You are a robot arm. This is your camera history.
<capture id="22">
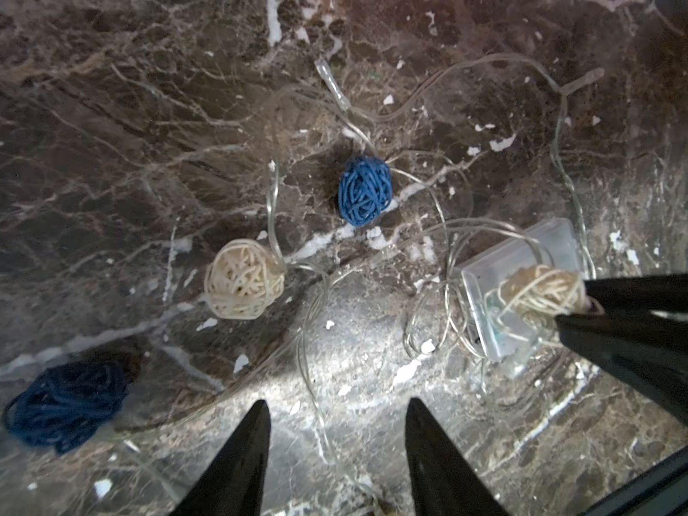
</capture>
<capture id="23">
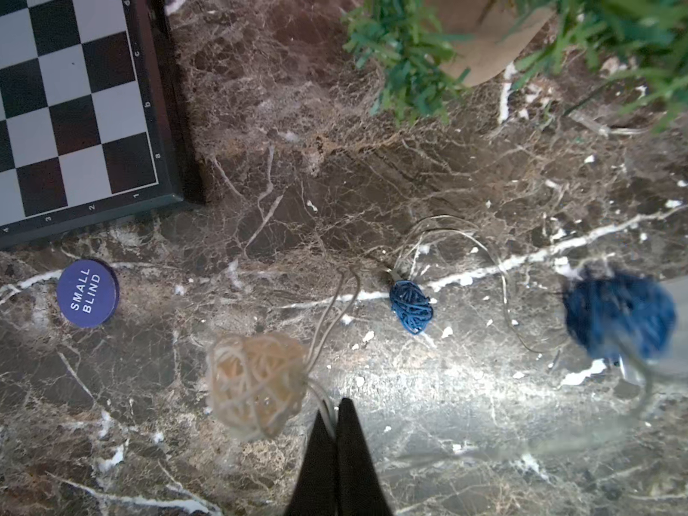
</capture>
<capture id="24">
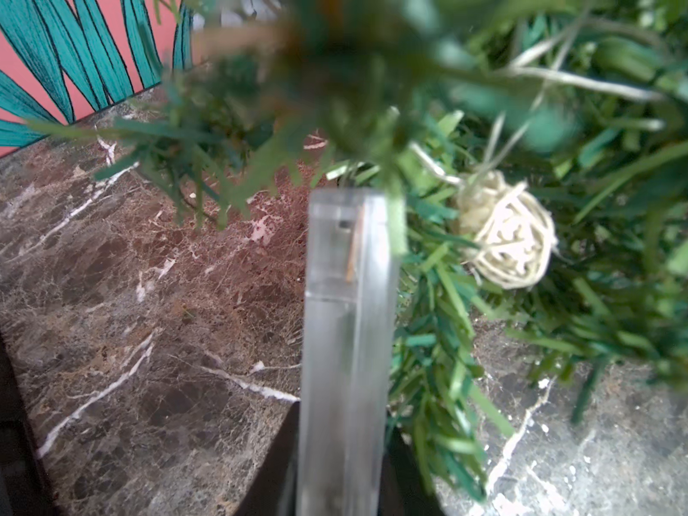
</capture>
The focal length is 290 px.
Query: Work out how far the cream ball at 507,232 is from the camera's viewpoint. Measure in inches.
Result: That's 3.2 inches.
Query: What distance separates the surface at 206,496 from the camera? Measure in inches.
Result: 7.9 inches from the camera.
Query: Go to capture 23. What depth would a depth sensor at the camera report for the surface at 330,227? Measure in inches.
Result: Around 8.1 inches.
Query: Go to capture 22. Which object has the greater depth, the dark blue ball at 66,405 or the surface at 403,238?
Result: Looks like the surface at 403,238.
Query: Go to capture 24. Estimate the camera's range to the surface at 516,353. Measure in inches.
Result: The camera is 8.7 inches from the surface at 516,353.
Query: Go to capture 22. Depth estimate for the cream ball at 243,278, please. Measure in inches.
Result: Approximately 4.7 inches.
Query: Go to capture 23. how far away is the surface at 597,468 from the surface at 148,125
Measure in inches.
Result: 14.4 inches
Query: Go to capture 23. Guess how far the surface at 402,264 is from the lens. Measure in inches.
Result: Maybe 8.1 inches.
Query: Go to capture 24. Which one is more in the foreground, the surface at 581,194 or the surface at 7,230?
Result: The surface at 581,194 is closer.
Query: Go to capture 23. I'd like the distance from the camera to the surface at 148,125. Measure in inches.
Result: About 7.1 inches.
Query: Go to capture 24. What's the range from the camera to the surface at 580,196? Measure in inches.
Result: The surface at 580,196 sits about 3.1 inches away.
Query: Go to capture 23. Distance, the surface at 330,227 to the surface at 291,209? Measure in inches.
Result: Just about 1.2 inches.
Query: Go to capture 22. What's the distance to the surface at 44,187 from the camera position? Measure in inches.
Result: 4.3 inches or so.
